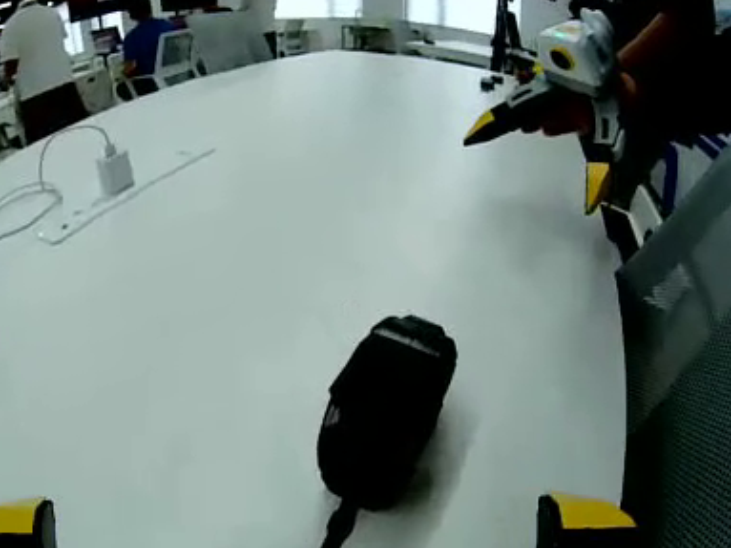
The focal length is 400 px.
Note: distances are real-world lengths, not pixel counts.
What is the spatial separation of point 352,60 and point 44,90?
2.310 m

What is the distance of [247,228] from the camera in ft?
1.313

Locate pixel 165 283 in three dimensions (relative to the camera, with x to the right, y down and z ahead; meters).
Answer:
(-0.173, 0.006, 0.322)

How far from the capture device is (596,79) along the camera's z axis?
0.978ft

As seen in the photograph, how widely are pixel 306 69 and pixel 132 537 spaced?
1.392 m

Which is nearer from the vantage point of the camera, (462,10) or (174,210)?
(174,210)

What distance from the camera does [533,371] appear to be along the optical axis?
0.273m

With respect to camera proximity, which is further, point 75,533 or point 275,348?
point 275,348

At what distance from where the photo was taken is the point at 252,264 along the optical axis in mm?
351

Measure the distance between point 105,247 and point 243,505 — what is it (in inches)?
12.42

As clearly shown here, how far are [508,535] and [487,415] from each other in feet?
0.267

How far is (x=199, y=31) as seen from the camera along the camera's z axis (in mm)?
1273

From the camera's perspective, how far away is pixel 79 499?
0.164 meters

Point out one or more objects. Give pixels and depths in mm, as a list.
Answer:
- tape measure (388, 403): 155 mm

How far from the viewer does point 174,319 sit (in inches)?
11.35

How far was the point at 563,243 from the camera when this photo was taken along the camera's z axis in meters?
0.423

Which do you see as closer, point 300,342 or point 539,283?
point 300,342

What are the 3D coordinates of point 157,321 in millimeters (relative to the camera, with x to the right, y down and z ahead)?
(-161, 36, 285)
